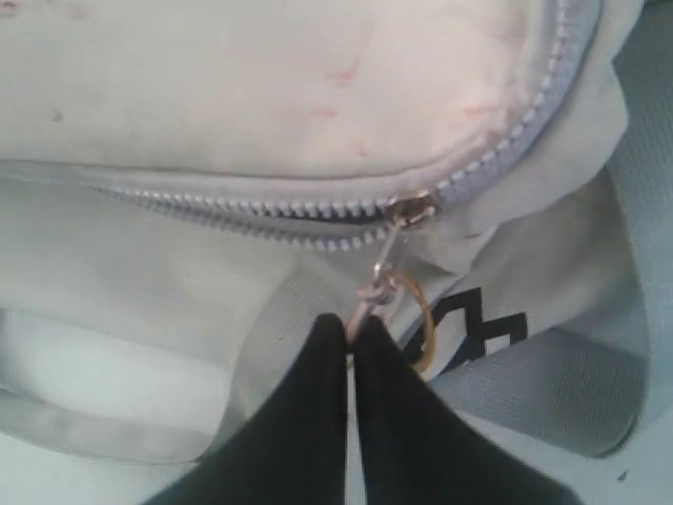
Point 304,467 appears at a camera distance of 6.4 cm.
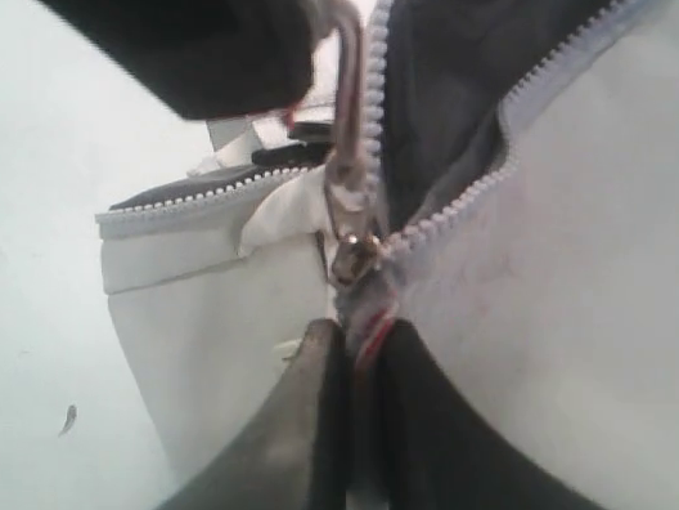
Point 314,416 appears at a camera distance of 8.6 cm.
